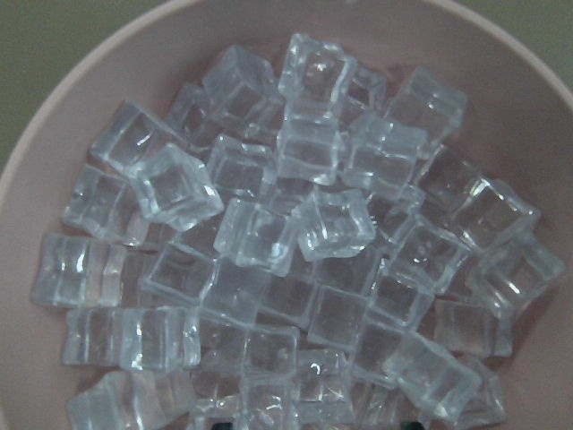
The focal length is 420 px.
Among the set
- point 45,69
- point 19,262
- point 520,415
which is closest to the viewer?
point 19,262

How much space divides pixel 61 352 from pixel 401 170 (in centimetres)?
13.7

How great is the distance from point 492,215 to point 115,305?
144 mm

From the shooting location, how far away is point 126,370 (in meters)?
0.15

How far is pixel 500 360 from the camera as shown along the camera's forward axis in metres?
0.17

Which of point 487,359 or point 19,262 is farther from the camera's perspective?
point 487,359

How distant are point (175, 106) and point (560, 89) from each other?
12.7cm

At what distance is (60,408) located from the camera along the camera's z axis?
14.0cm

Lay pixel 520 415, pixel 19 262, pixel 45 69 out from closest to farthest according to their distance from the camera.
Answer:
pixel 19 262
pixel 520 415
pixel 45 69

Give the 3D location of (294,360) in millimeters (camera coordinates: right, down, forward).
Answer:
(3, 58, 169)

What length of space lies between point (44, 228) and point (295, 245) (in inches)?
3.38

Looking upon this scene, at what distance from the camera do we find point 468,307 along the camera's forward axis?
16.1cm

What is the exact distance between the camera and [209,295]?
0.511ft

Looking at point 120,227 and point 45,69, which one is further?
point 45,69

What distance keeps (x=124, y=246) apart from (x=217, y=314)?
0.139 ft

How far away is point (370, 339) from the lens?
0.17 metres

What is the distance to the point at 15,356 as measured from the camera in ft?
0.42

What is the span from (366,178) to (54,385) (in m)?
0.13

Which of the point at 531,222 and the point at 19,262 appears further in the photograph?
the point at 531,222

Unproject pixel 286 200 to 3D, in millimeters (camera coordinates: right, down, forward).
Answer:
(0, -6, 156)

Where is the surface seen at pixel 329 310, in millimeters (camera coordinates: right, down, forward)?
(17, 38, 169)

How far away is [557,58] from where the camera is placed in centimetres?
22.8

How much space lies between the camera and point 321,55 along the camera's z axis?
0.481 feet
